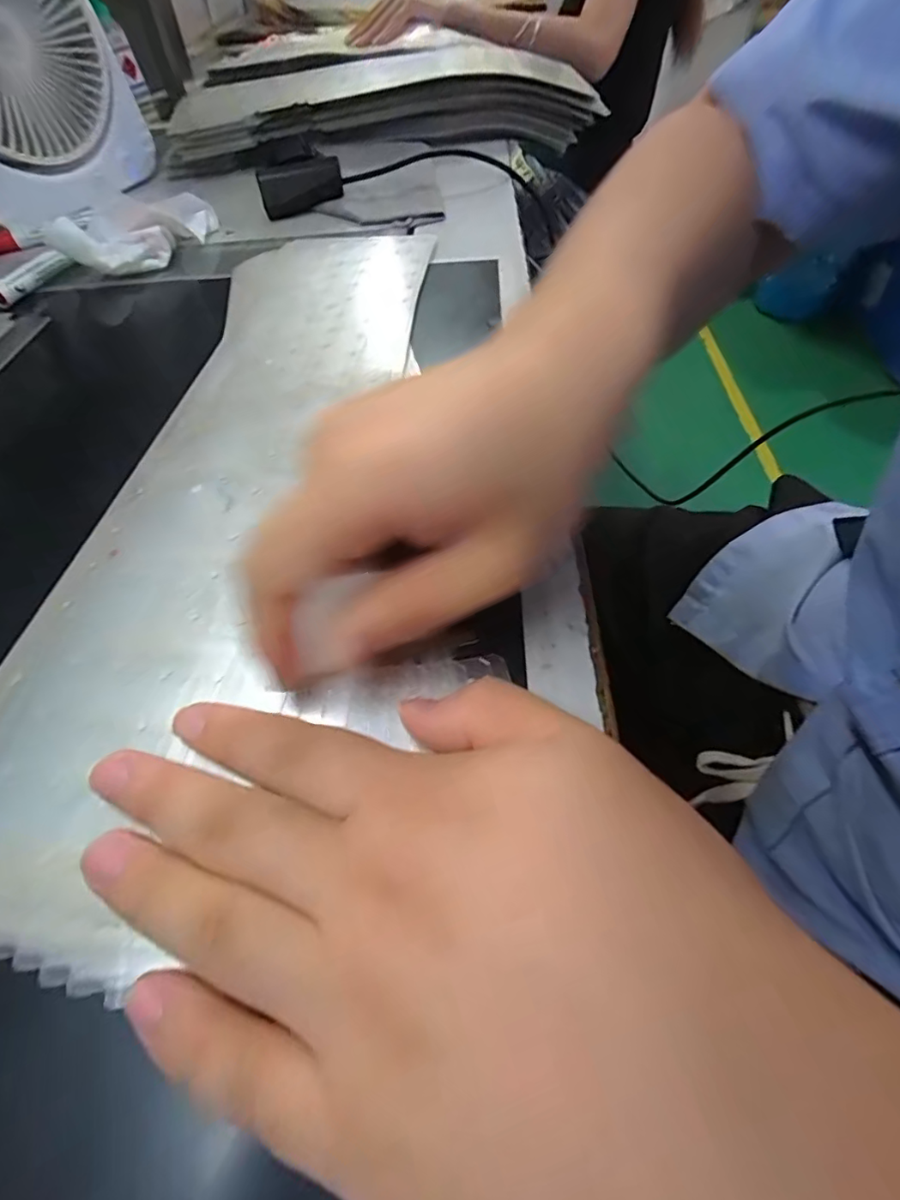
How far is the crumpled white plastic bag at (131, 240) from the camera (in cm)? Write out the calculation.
Edges: (47, 246), (218, 220)
Actual span ≈ 13.1 cm
Apparent span = √((218 - 47)² + (246 - 220)²) = 173 px
Focal length ≈ 520 px
Distance from the camera = focal length × actual span / apparent span = 520 × 13.1 / 173 = 39.4 cm
